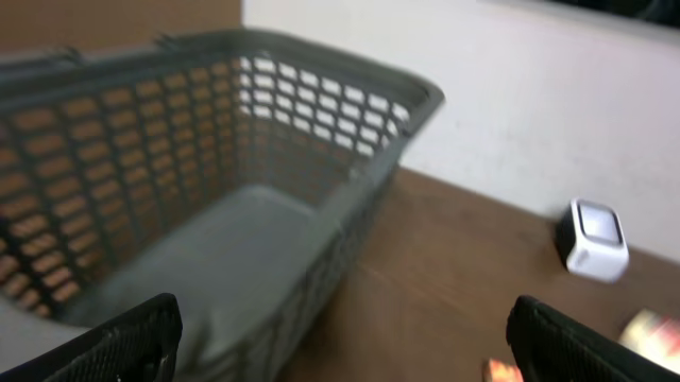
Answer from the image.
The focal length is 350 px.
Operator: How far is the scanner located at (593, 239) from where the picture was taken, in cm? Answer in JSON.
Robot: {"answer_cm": 58.1}
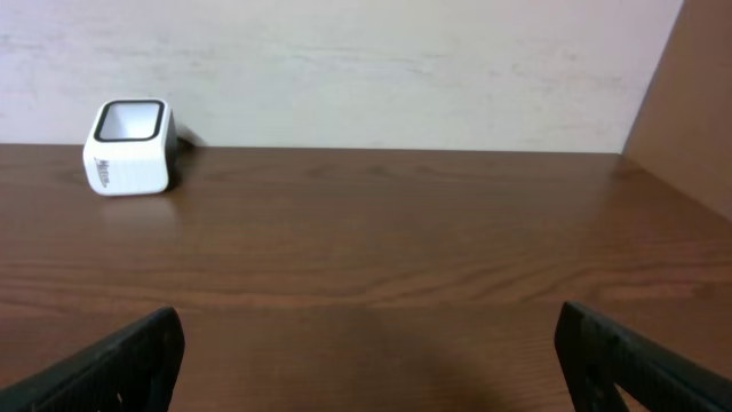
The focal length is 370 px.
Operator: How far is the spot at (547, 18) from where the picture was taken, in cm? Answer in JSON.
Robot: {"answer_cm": 53.4}
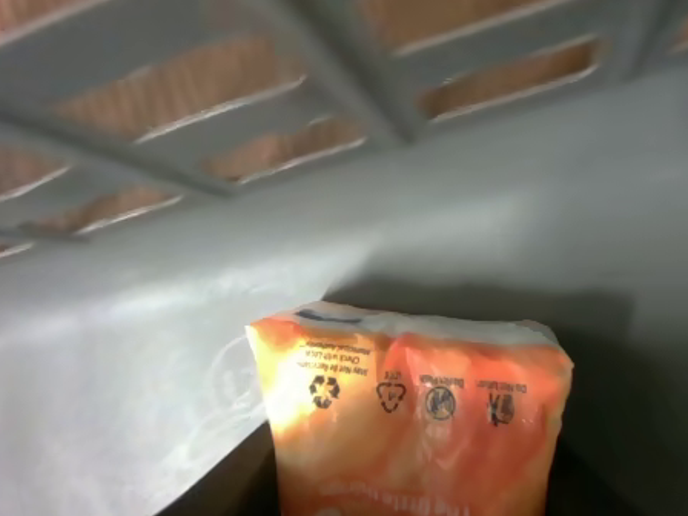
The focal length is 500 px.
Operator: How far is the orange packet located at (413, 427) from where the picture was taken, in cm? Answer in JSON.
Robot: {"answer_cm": 6.5}
